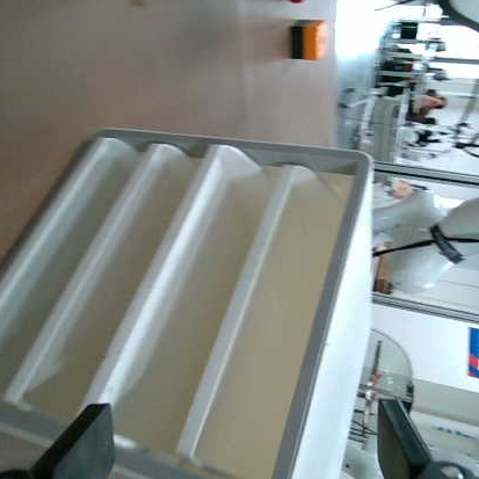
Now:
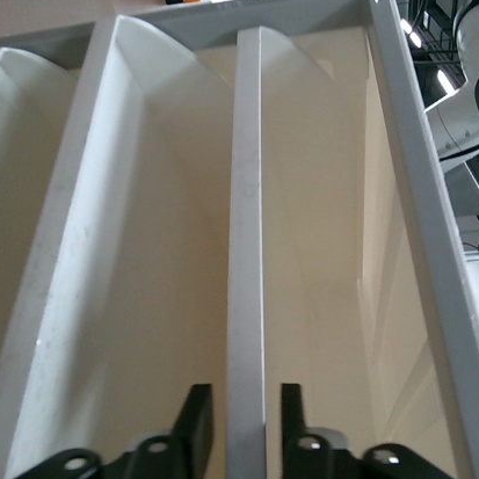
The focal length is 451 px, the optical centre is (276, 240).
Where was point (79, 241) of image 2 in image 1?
[171, 264]
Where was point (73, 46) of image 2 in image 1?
[197, 149]
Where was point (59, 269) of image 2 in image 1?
[160, 276]
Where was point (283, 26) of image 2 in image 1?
[310, 166]
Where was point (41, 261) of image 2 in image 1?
[153, 270]
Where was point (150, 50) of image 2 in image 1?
[235, 163]
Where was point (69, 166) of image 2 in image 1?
[176, 227]
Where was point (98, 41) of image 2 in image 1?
[208, 158]
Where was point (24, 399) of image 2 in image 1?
[133, 327]
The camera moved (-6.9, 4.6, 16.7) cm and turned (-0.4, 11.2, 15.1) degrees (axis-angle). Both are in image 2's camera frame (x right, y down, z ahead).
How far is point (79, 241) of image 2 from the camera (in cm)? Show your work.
Match in image 1: (171, 264)
Lens distortion: small
Corrected for the turn = (171, 264) rotated by (0.4, -11.2, -15.1) degrees = (84, 303)
Parallax in y = 303 - 241 = 62 px
Pixels from centre = 303 - 240 = 63 px
Depth = (focal length * move down - pixels from centre * move ahead) / parallax = (451 * 4.6 - 63 * 16.7) / 62 = (2074.6 - 1052.1) / 62 = 1022.5 / 62 = 16.5 cm
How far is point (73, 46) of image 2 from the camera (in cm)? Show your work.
Match in image 1: (197, 149)
Lens distortion: small
Corrected for the turn = (197, 149) rotated by (0.4, -11.2, -15.1) degrees = (79, 177)
Parallax in y = 177 - 46 = 131 px
Pixels from centre = 177 - 240 = -63 px
Depth = (focal length * move down - pixels from centre * move ahead) / parallax = (451 * 4.6 - (-63) * 16.7) / 131 = (2074.6 - (-1052.1)) / 131 = 3126.7 / 131 = 23.9 cm
